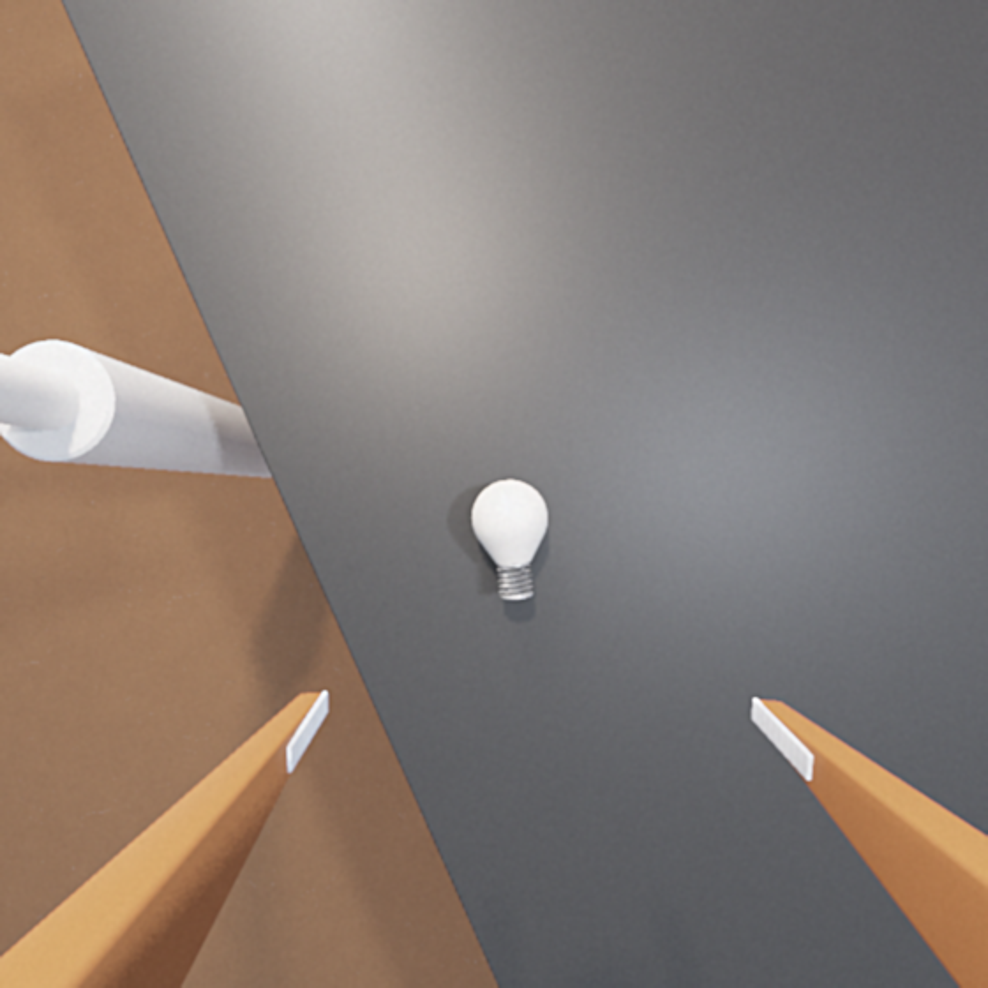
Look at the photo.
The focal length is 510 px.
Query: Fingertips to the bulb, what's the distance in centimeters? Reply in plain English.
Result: About 25.5 cm.
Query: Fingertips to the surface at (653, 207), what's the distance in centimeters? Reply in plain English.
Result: About 43.8 cm.
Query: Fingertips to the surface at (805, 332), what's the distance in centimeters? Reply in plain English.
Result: About 44.3 cm.
